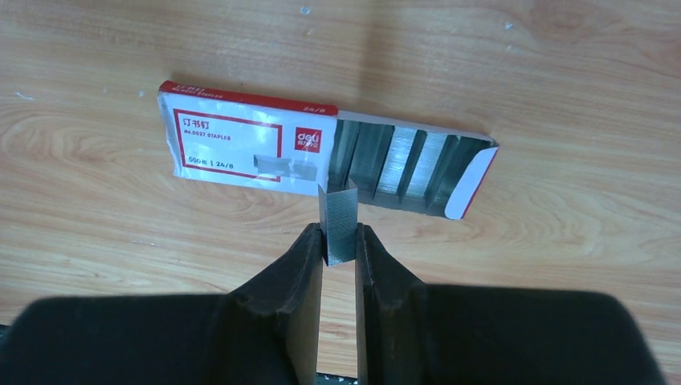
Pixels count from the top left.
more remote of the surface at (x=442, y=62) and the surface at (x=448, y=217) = the surface at (x=448, y=217)
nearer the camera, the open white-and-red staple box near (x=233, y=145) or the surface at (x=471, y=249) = the open white-and-red staple box near (x=233, y=145)
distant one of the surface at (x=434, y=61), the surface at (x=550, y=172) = the surface at (x=550, y=172)
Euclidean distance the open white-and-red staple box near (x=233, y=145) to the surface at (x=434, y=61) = 0.083 metres
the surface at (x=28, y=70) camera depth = 0.137 metres
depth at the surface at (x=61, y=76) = 0.138 metres
